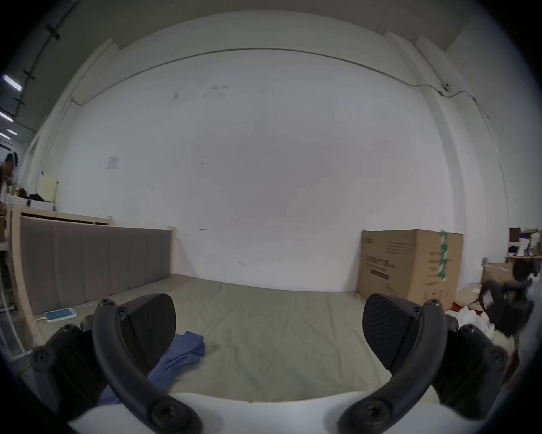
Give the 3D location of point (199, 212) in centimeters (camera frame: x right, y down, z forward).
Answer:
(-57.3, -3.5, 126.7)

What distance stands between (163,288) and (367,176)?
1.749 metres

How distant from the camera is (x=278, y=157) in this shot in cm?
129.7

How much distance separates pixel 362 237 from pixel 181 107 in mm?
2138

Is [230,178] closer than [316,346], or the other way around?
[316,346]

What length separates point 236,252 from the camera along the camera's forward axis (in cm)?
123.6

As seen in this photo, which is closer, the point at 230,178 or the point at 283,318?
the point at 283,318

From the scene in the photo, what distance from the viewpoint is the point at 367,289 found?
1.002 meters

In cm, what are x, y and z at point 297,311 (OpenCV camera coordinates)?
(14.3, 51.1, 81.7)

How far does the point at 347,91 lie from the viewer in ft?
4.452

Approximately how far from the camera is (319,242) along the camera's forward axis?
123.4cm

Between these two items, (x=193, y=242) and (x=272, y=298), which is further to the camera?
(x=193, y=242)

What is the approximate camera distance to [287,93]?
1.360 m

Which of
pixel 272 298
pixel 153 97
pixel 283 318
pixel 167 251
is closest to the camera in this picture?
pixel 283 318

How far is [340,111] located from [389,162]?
67.8 cm

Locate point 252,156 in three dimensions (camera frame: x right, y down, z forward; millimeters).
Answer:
(-146, -486, 1301)

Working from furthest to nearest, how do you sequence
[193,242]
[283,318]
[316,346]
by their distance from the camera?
[193,242]
[283,318]
[316,346]

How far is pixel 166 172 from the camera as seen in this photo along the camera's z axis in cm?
130.1

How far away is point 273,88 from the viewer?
53.87 inches

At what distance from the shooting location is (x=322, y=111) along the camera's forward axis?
1335 mm

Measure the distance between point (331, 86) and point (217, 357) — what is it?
2239 mm

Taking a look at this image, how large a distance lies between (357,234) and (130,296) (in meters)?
1.584

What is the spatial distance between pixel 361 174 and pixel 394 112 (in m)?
1.026
